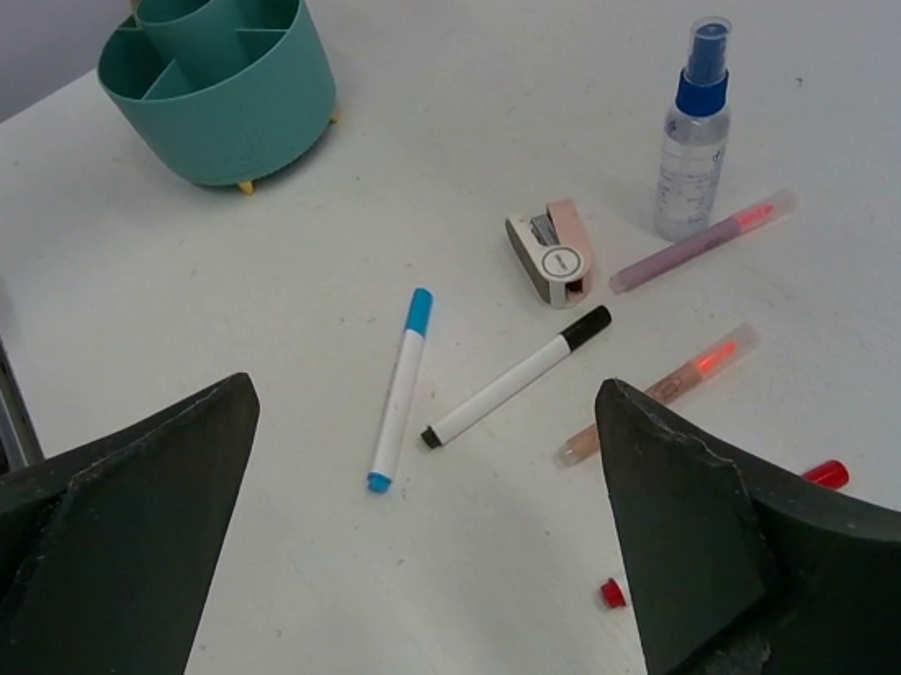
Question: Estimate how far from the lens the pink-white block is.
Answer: 0.358 m

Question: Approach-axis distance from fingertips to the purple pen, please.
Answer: 0.186 m

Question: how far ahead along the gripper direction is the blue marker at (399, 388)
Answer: 0.113 m

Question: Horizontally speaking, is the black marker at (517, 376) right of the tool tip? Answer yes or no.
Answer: yes

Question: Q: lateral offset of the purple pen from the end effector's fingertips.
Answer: 0.147 m to the right

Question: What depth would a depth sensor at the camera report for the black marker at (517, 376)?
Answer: 0.343 m

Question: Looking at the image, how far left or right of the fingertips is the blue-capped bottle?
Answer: 0.123 m to the right

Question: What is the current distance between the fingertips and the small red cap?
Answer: 0.179 m

